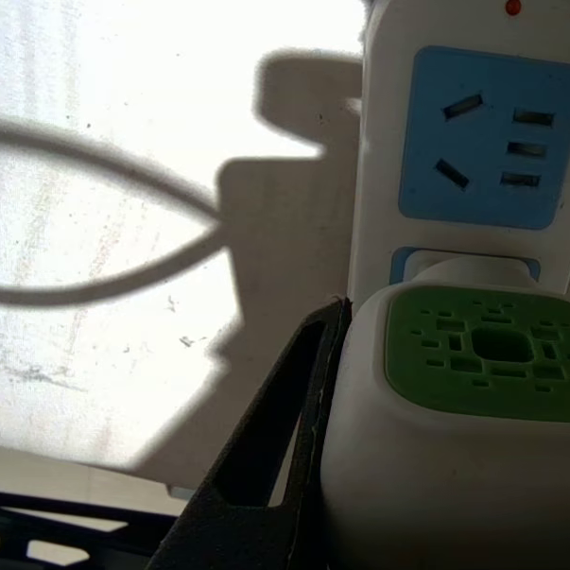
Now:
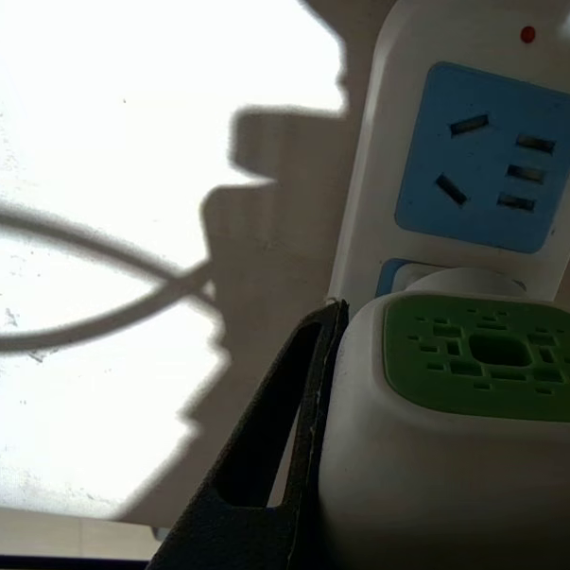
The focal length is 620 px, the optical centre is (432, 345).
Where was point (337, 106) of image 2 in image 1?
hidden
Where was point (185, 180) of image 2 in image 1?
hidden
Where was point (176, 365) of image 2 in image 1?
hidden
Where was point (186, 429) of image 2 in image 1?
hidden
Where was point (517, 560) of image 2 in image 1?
on the gripper
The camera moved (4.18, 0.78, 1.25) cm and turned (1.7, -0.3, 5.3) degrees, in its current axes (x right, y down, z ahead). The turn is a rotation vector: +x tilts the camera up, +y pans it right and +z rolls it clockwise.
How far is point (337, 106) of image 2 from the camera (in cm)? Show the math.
Same point in image 1: hidden, so can't triangulate
Estimated depth ≈ 14.9 cm
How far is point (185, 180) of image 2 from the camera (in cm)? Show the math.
Same point in image 1: hidden, so can't triangulate
Estimated depth ≈ 15.7 cm
